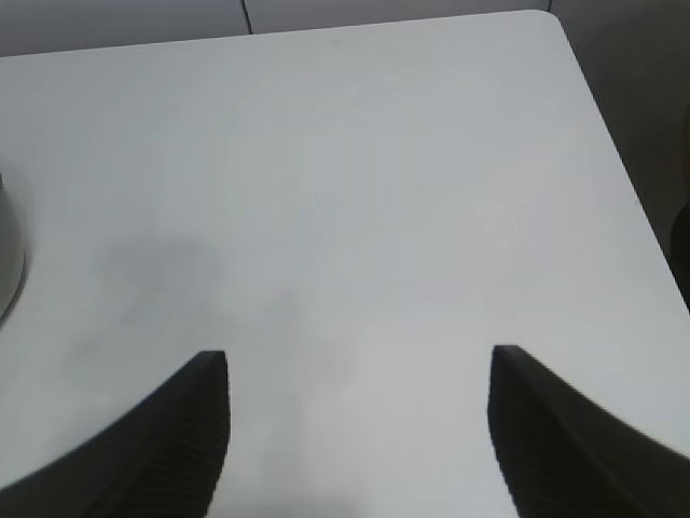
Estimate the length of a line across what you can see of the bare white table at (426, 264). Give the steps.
Physical size ≈ 47.0 cm
Edge pixels: (31, 264), (666, 264)
Apparent size = 666 - 31 = 635 px
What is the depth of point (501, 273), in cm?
40.4
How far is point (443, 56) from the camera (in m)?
0.561
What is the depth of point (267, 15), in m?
0.611
